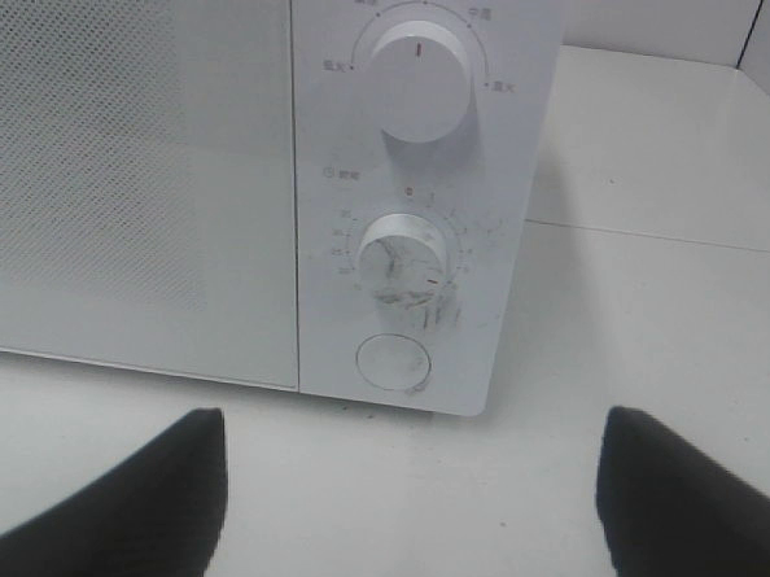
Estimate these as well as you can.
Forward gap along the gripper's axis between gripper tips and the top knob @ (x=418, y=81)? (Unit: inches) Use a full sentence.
The forward offset of the top knob @ (x=418, y=81) from the gripper's fingertips along the tool axis is 5.0in.
